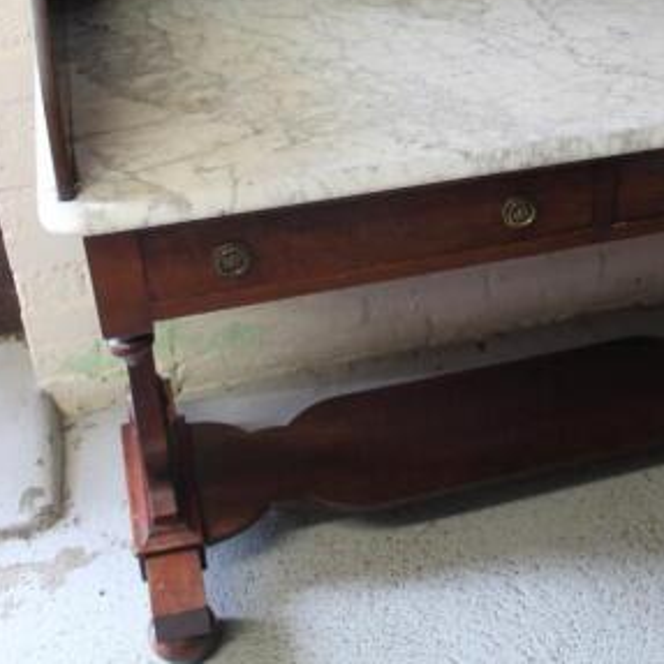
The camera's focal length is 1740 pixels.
What depth would a depth sensor at the camera report for the drawer at pixel (364, 234)?
A. 1.92 metres
B. 7.90 metres
C. 3.89 metres
D. 0.95 metres
A. 1.92 metres
Need depth of the lower shelf at pixel (482, 424) from the camera.
A. 2.40 metres
B. 5.60 metres
C. 3.67 metres
D. 8.55 metres
A. 2.40 metres
Estimate depth: the spot at pixel (535, 54).
A. 2.05 metres
B. 3.88 metres
C. 7.37 metres
A. 2.05 metres
Not the pixel distance, the real one: how far is the lower shelf at pixel (482, 424) from the drawer at pixel (364, 234)?
A. 0.57 metres
B. 0.35 metres
A. 0.57 metres
